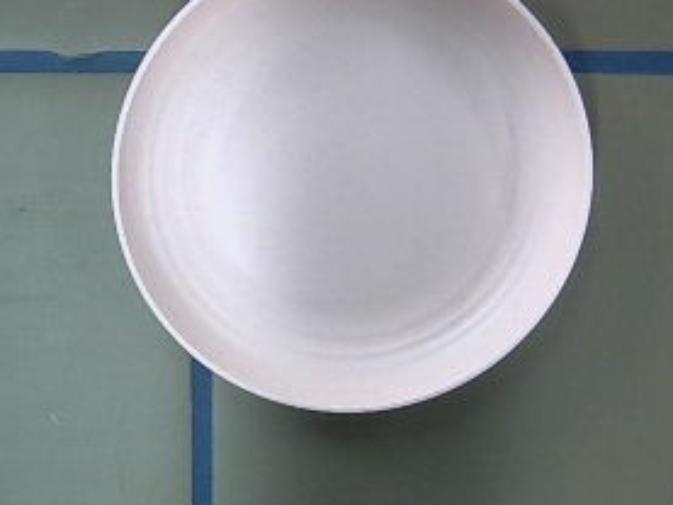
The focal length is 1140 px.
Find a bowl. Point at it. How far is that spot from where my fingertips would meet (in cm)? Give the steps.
Where the fingertips would meet: pixel (334, 482), depth ≈ 15.9 cm
Bowl: pixel (355, 168), depth ≈ 48.6 cm
Ahead = object depth - fingertip depth = 48.6 - 15.9 = 32.7 cm
Right of the fingertips ≈ 3.3 cm
Down from the fingertips ≈ -5.5 cm
Straight-line distance = √(ahead² + right² + down²) = √(32.7² + 3.3² + (-5.5)²) = 33.3 cm
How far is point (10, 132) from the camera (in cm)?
48.8
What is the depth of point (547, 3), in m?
0.476
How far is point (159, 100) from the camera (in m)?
0.471
